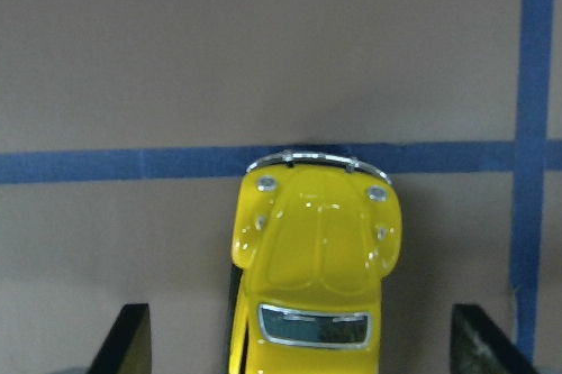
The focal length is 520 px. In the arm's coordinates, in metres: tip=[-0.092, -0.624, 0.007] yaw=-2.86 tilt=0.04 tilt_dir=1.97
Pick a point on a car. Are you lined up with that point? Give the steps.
Car: pixel (316, 282)
Going straight down, the gripper lands at: (297, 318)
Error right in the picture ≈ 0.003 m
Error up in the picture ≈ 0.024 m
Picture right, in the arm's axes = (cos(yaw), sin(yaw)) = (cos(-2.86), sin(-2.86)) = (-0.961, -0.278)
Picture up, in the arm's axes = (-sin(yaw), cos(yaw)) = (0.278, -0.961)
Move = error right × picture right + error up × picture up = 0.003 × (-0.961, -0.278) + 0.024 × (0.278, -0.961) = (0.004, -0.024) m
New position = tip + move = (-0.092, -0.624) + (0.004, -0.024) = (-0.088, -0.648) m
Length of the move = √(0.004² + (-0.024)²) = 0.024 m
Lined up (within 0.02 m)? 0.024 ≥ 0.02, so no
